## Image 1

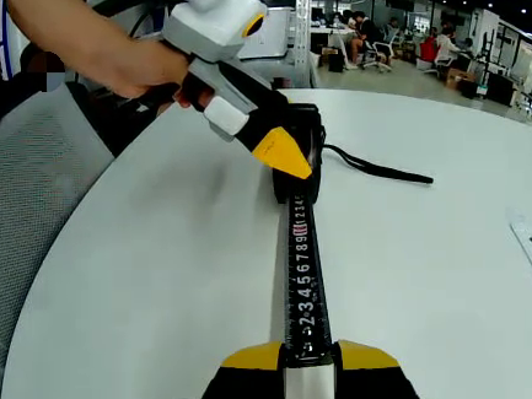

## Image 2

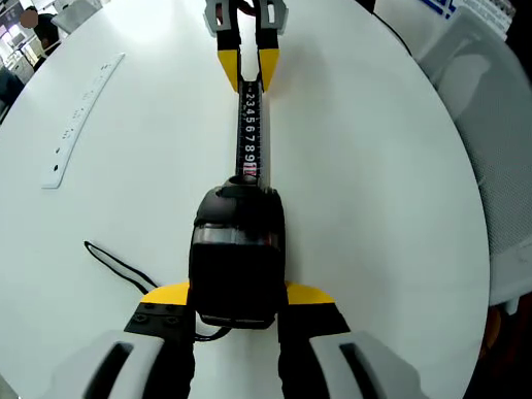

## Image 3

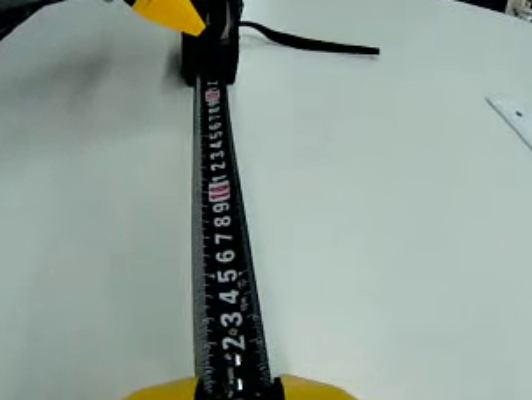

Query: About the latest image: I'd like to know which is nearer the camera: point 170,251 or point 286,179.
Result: point 170,251
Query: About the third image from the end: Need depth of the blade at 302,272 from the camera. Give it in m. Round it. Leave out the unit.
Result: 0.15
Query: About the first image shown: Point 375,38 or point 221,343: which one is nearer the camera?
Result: point 221,343
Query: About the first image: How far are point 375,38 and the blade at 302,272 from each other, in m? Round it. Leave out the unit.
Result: 4.50
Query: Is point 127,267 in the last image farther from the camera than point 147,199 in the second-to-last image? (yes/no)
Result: no
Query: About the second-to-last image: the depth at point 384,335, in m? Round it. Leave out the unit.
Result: 0.14
